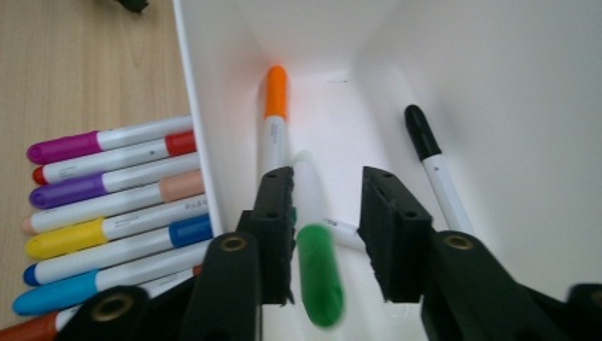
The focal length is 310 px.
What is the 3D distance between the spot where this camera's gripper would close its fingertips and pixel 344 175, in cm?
13.2

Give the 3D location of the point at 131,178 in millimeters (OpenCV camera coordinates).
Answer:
(-117, 5, 212)

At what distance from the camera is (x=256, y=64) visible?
238 millimetres

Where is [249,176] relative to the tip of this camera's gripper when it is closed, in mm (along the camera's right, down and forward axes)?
(-47, -2, 118)

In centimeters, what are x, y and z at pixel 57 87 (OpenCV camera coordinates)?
(-19.3, -6.6, 24.4)

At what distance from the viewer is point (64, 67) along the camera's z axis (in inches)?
9.83

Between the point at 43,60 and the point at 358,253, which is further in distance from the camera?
the point at 43,60

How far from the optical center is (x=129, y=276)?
0.637 ft

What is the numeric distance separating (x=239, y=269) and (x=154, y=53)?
0.262m

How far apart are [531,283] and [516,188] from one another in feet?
0.205

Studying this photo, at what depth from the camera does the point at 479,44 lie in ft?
0.651

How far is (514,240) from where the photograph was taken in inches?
8.05

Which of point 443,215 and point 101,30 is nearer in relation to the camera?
point 443,215

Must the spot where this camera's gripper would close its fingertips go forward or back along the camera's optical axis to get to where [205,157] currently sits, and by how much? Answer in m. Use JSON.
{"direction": "back", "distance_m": 0.027}

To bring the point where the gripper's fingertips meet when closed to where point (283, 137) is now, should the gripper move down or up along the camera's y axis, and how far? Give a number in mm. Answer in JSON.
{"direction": "up", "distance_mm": 31}

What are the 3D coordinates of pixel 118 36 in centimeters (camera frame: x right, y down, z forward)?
(-15.7, -11.6, 26.5)

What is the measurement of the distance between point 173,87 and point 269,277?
0.735ft

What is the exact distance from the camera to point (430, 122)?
253mm

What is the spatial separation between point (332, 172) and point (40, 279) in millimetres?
203

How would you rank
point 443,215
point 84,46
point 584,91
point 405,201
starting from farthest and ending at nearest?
point 84,46, point 443,215, point 584,91, point 405,201

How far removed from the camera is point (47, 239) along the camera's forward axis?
0.194m

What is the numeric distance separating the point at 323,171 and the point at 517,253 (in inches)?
5.63

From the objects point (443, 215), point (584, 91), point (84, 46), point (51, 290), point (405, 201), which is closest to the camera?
point (405, 201)

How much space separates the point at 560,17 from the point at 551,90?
0.116ft

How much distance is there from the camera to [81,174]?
0.211 meters

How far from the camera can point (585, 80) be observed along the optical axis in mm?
148

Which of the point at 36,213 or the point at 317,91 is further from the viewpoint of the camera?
the point at 317,91
